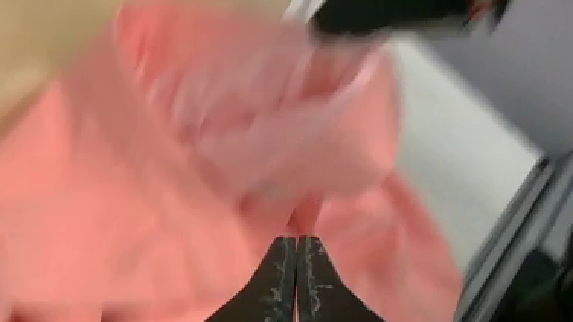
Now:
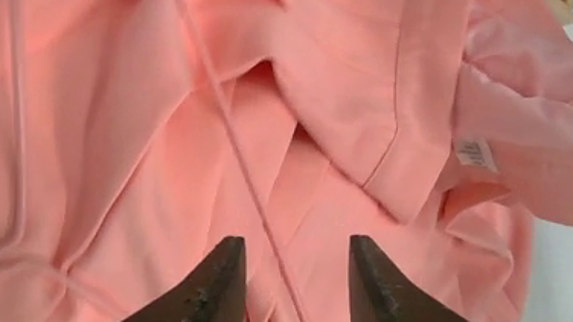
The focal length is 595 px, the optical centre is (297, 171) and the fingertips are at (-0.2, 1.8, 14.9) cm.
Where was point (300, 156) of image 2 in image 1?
out of view
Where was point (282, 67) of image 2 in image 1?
[30, 298]
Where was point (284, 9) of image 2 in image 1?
out of view
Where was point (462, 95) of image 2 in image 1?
[213, 163]
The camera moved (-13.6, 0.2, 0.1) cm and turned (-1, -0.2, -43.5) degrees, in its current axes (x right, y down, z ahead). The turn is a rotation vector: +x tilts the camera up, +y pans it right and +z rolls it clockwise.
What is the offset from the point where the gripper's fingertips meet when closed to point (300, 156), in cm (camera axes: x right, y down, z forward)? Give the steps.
Same point in image 1: out of view, so can't triangulate
Estimated depth ≈ 34.1 cm
Right of the camera = (x - centre x) × depth / focal length = (300 - 297) × 34.1 / 595 = 0.2 cm
Down from the camera = (y - centre y) × depth / focal length = (156 - 171) × 34.1 / 595 = -0.9 cm
Offset = (right, down, depth) - fingertips = (0.2, -0.9, 34.1) - (-0.2, 1.8, 14.9) = (0.4, -2.7, 19.2) cm
Would the fingertips close on that exact spot? no
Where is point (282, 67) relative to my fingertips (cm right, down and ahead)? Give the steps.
Same point in image 1: (30, 298)
Lens distortion: small
With the camera's turn undone = (30, 298) rotated by (1, 0.2, 43.5) degrees = (22, 71)
Shift in x = 22 - 282 = -260 px
Pixels from centre = 22 - 297 = -275 px
Depth = (focal length × move right - pixels from centre × move ahead) / shift = (595 × (-13.6) - (-275) × 0.1) / (-260) = (-8092 - (-27.5)) / (-260) = -8064.5 / (-260) = 31.0 cm
Right of the camera = (x - centre x) × depth / focal length = (282 - 297) × 31.0 / 595 = -0.8 cm
Down from the camera = (y - centre y) × depth / focal length = (67 - 171) × 31.0 / 595 = -5.4 cm
Offset = (right, down, depth) - fingertips = (-0.8, -5.4, 31.0) - (-0.2, 1.8, 14.9) = (-0.6, -7.2, 16.1) cm
Would the fingertips close on that exact spot? no
